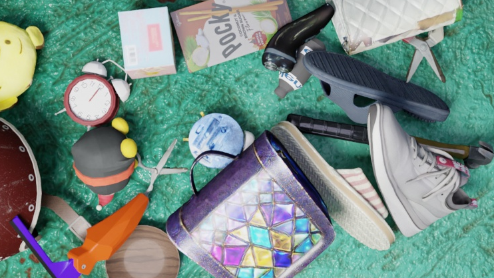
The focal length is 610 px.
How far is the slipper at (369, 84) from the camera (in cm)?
98.3
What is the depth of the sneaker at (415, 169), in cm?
91.6
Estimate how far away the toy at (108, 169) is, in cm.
96.4
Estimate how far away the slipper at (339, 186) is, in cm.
97.3
